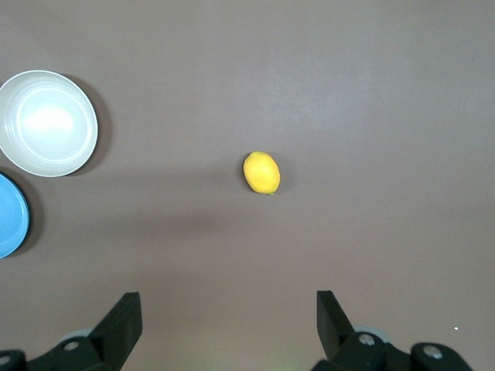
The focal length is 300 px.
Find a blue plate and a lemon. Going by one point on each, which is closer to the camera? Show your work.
Blue plate: at (14, 212), depth ≈ 59.5 cm
Lemon: at (261, 173), depth ≈ 54.1 cm
Compare the depths: 54.1 < 59.5
Closer: lemon
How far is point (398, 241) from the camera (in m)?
0.616
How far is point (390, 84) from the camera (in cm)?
56.2
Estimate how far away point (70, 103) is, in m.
0.570
